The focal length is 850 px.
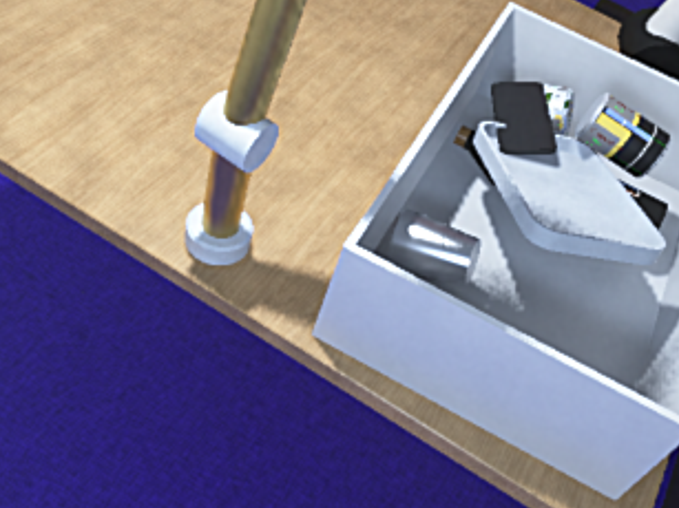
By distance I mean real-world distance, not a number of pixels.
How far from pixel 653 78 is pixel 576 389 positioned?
23.33 inches

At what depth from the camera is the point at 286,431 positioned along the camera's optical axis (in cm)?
198.2

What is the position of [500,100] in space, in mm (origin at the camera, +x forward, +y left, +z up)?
(1223, -234, 222)

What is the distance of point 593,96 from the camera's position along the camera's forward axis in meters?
1.322

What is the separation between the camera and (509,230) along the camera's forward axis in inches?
47.92

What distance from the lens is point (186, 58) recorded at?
1.302 metres

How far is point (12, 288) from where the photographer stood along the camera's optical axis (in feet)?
6.759

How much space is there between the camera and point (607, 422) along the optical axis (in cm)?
89.9

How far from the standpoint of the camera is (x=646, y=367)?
3.591 ft

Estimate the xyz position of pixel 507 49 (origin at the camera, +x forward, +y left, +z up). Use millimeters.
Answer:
(1335, -267, 322)

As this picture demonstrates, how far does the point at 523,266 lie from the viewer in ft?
3.866

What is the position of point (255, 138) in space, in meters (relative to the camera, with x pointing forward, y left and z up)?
(0.907, 0.088, 0.124)

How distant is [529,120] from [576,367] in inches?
17.40

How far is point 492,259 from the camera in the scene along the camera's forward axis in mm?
1173
